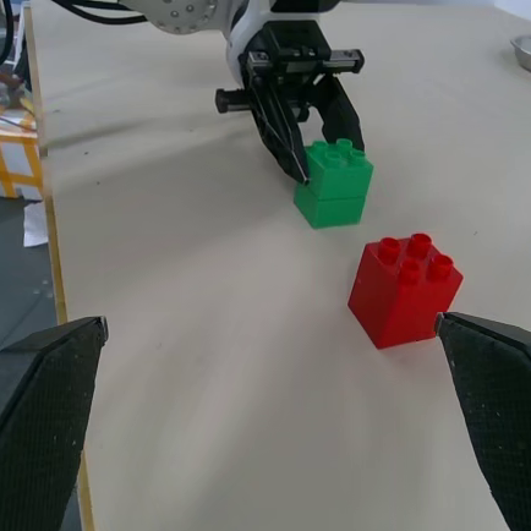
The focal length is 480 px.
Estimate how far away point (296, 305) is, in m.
0.24
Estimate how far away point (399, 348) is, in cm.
21.8
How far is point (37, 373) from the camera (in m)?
0.07
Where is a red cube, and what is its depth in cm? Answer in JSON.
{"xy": [408, 283], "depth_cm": 19.4}
